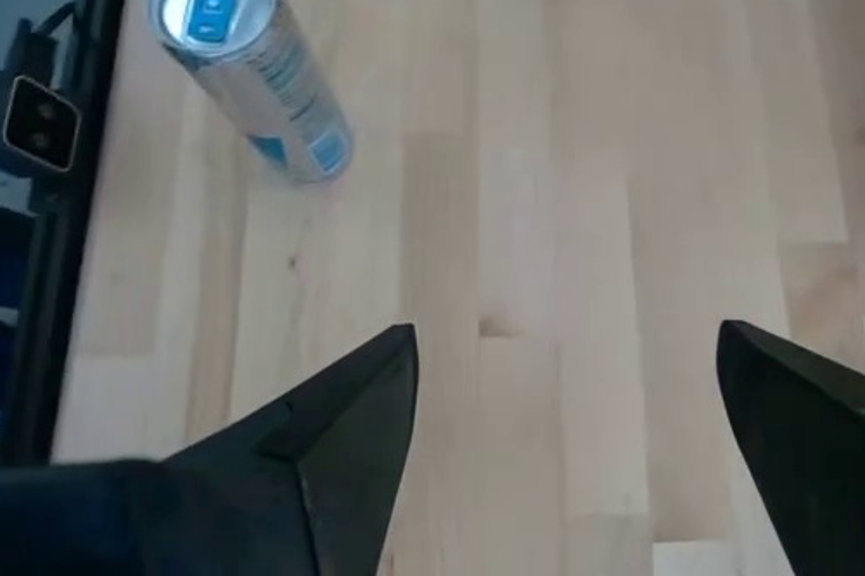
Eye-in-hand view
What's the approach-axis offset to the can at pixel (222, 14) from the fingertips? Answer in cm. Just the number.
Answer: 14.9
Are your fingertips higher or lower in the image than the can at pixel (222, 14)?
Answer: lower
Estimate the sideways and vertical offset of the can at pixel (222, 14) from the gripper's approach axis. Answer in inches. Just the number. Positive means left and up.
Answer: 5.0, 2.8
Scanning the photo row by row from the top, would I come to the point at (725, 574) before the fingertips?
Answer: no
